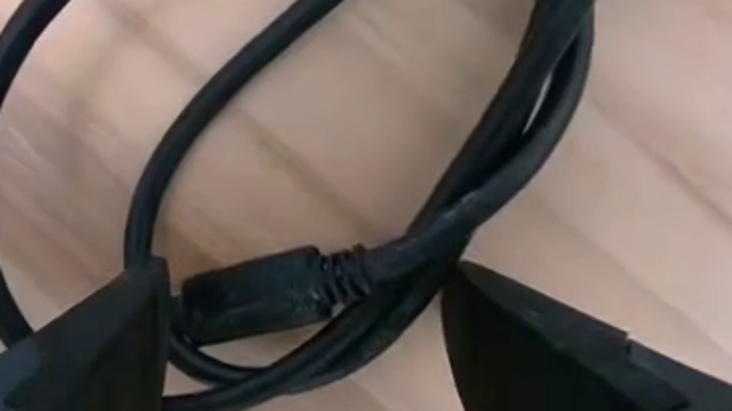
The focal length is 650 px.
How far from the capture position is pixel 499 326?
0.300 feet

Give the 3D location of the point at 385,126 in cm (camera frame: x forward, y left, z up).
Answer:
(11.1, -0.3, 1.3)

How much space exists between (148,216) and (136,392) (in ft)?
0.119

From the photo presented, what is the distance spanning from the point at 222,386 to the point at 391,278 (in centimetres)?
3.5

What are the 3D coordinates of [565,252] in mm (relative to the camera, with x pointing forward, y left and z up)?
(116, -33, -8)

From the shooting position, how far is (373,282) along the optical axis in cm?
10.3

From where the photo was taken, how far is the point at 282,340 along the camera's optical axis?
0.377ft

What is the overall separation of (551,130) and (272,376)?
2.29 inches

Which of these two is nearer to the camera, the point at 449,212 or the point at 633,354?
the point at 633,354

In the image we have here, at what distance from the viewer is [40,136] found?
0.111m

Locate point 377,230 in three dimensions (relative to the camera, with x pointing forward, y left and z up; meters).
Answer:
(0.114, -0.002, -0.004)

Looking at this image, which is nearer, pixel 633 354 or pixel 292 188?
pixel 633 354

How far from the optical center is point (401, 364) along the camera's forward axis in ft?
0.393

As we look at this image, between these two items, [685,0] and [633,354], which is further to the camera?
[685,0]

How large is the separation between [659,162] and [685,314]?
26 mm

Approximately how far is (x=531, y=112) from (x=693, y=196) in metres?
0.035

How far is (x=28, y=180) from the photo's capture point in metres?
0.113

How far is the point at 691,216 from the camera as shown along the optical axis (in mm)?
116

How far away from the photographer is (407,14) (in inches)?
4.26

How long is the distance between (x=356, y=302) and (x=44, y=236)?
0.198ft

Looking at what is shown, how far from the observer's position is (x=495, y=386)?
0.305 ft
